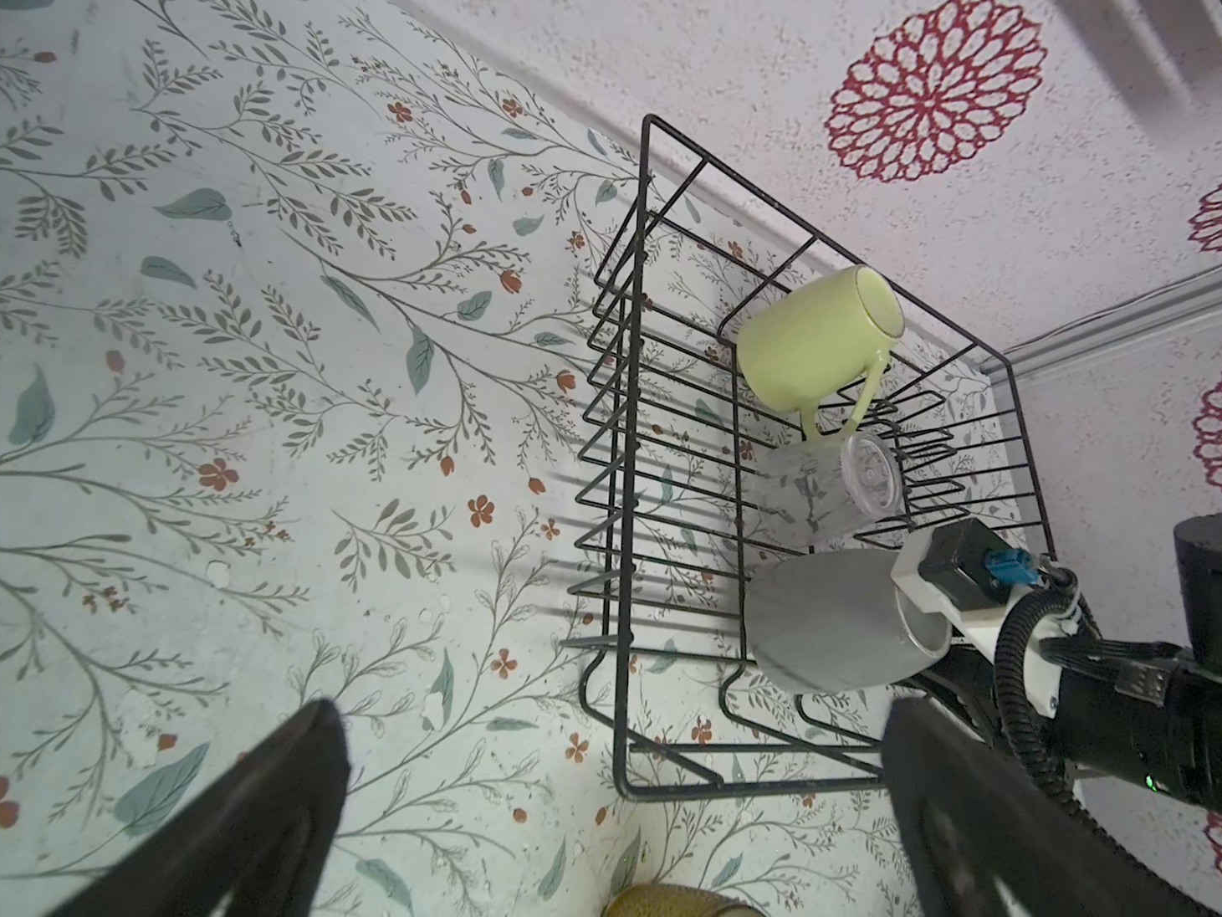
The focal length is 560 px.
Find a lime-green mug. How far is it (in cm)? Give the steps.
Location: (818, 340)
Edges: (760, 400), (901, 311)
Size in the image = sqrt((901 - 760)**2 + (400 - 311)**2) = 167 px
Real size ~ 11.7 cm
Distance = focal length * real size / size in the image = 560 * 11.7 / 167 = 39.2 cm
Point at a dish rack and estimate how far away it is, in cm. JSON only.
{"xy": [679, 423], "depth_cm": 41.9}
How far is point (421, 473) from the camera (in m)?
0.308
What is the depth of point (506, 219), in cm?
39.0
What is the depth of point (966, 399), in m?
0.685
